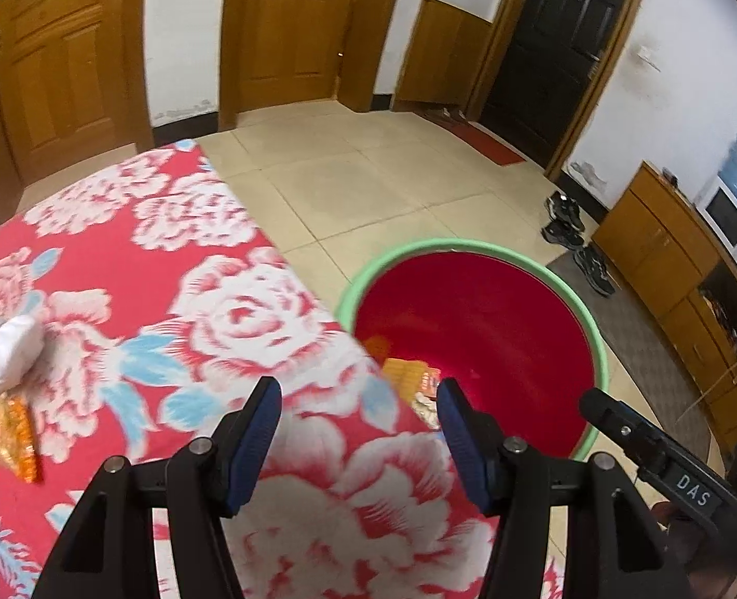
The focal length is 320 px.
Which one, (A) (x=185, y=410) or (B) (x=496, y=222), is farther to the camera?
(B) (x=496, y=222)

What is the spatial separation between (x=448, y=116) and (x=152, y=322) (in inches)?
95.19

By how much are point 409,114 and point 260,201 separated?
4.799ft

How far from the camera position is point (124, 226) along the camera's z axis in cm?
19.6

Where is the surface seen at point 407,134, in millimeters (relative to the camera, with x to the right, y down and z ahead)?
(238, -986, 1723)

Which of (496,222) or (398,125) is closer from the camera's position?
(496,222)

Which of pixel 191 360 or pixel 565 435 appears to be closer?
pixel 191 360

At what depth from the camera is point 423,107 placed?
2.040 m

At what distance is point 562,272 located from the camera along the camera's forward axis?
1.197 metres

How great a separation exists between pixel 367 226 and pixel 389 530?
41.86 inches

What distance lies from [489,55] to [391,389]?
264.9 centimetres

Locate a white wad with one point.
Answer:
[6,345]

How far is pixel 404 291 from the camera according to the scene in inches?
12.56

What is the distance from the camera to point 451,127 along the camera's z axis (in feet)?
6.569

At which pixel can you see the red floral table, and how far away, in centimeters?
(243, 321), 17.2 centimeters

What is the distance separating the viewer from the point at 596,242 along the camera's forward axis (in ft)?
4.435

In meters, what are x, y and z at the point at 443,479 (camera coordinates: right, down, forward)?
(0.038, 0.090, 0.138)

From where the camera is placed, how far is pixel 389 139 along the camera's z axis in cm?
162.4

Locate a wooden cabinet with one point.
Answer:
(677, 254)

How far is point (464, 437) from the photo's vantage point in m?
0.085
